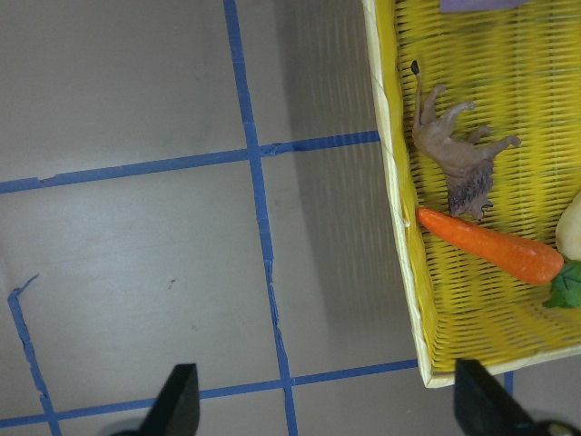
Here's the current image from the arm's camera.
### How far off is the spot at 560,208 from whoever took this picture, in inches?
Approximately 15.6 inches.

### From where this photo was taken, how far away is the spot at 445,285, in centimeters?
Roughly 40.2 centimeters from the viewpoint.

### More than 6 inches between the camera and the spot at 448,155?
yes

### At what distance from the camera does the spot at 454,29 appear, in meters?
The depth is 0.349 meters.

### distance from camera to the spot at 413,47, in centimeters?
35.1 centimeters or so.

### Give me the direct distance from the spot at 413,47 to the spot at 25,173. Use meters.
I'd say 0.348 meters.

